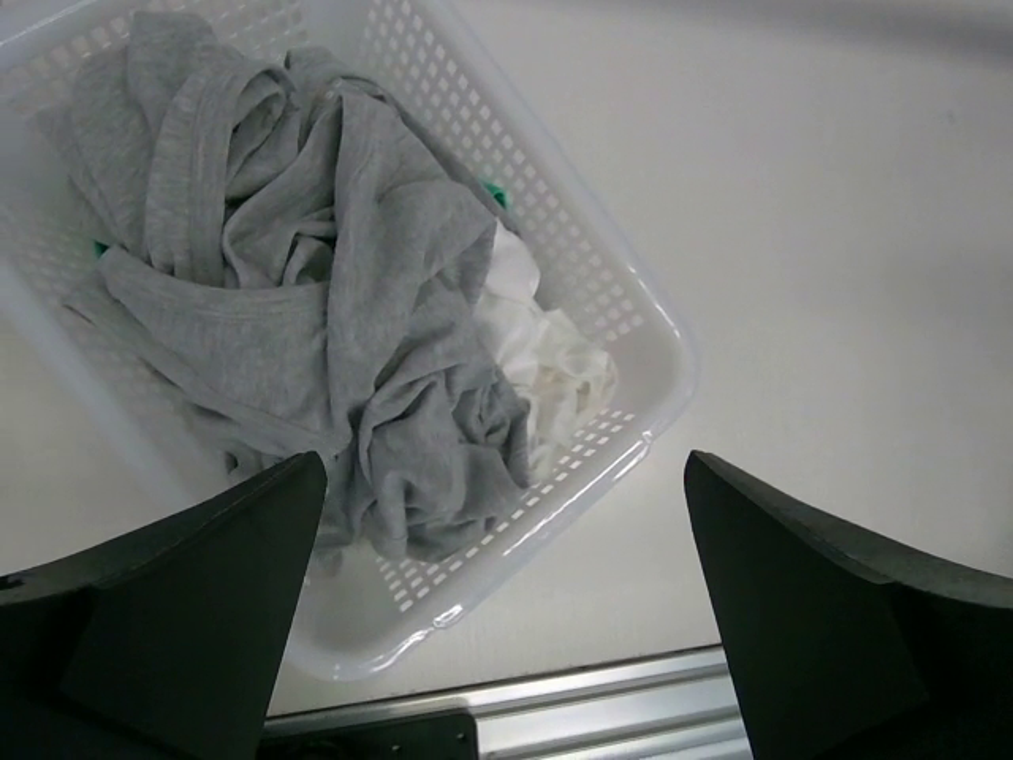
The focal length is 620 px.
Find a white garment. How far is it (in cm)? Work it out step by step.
Location: (557, 371)
Endpoints: (500, 223), (577, 429)
Apparent size = √((577 - 500)² + (429 - 223)²) = 220 px
Real size ≈ 12.2 cm
Depth = focal length × real size / apparent size = 620 × 12.2 / 220 = 34.4 cm
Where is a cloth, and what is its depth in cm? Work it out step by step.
Location: (293, 268)
Endpoints: (91, 59), (520, 492)
Apparent size = √((520 - 91)² + (492 - 59)²) = 610 px
Real size ≈ 28.3 cm
Depth = focal length × real size / apparent size = 620 × 28.3 / 610 = 28.8 cm
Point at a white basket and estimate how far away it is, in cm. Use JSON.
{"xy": [360, 618], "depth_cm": 30.2}
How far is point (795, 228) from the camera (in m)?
0.491
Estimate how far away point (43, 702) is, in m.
0.062
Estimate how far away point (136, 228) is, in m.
0.278
